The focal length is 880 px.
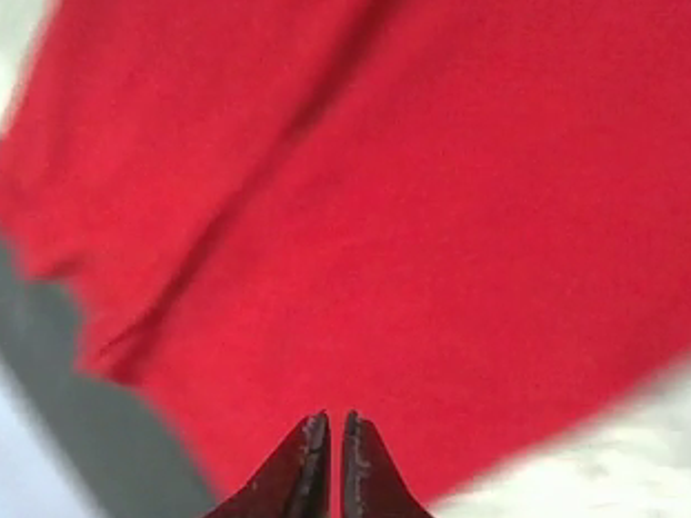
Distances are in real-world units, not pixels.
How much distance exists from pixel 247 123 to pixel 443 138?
8.0 centimetres

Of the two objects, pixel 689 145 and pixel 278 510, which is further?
pixel 689 145

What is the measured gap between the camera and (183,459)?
41.6 centimetres

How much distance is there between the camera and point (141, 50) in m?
0.327

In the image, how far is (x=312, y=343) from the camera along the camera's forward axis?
0.325m

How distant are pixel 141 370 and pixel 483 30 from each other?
249mm

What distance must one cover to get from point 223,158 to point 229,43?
4.3 cm

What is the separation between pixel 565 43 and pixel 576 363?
92 millimetres

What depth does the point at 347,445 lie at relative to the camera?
0.130 metres

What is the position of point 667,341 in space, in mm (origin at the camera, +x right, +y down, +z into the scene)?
(87, 22, 231)

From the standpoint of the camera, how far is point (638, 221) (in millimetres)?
222

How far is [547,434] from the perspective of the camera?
10.63 inches

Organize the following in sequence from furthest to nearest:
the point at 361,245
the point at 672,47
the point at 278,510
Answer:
1. the point at 361,245
2. the point at 672,47
3. the point at 278,510

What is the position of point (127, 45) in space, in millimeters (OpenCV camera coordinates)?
(-80, -78, 331)

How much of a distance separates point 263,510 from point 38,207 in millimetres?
345

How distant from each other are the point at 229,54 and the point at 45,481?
338 millimetres

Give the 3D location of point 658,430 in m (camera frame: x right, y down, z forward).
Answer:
(0.090, 0.049, 0.244)

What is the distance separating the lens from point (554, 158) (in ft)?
0.758

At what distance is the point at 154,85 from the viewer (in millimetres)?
329

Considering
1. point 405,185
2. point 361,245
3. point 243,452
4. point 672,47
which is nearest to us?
point 672,47

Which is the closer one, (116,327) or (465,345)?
(465,345)

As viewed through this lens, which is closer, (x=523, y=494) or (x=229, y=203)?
(x=523, y=494)

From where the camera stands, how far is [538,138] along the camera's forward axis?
0.232 meters
